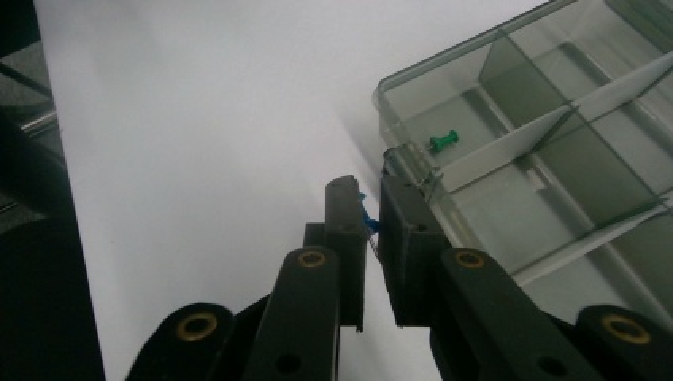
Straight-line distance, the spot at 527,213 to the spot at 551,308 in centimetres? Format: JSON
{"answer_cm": 4.3}
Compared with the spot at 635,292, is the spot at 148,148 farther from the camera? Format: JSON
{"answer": true}
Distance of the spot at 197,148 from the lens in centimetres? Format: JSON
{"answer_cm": 19.6}
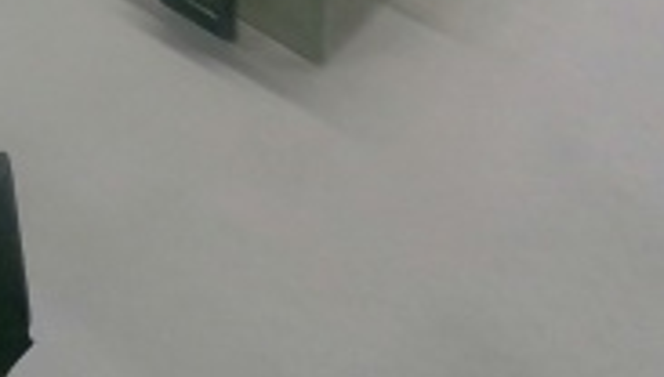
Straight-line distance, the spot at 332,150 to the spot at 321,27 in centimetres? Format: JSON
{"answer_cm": 3.2}
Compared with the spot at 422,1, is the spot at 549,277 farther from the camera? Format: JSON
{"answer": false}
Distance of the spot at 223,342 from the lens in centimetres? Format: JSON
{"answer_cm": 18.3}
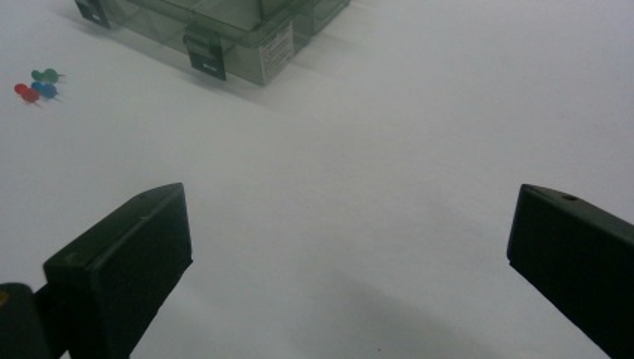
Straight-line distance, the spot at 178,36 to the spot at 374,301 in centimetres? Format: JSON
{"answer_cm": 20.6}
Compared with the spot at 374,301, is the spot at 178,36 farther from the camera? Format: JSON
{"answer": true}
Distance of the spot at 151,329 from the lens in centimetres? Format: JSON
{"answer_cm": 13.6}
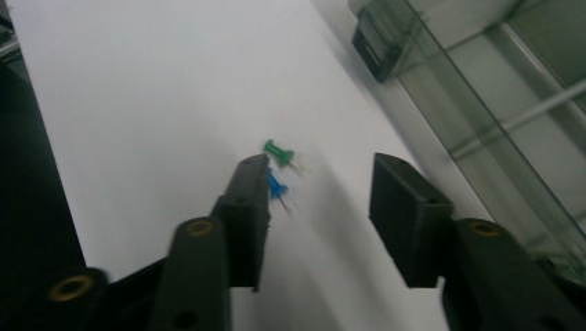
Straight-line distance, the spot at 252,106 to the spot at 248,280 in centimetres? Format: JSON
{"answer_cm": 9.4}
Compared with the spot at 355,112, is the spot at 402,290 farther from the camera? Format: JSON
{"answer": false}
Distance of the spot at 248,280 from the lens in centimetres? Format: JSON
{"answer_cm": 7.6}
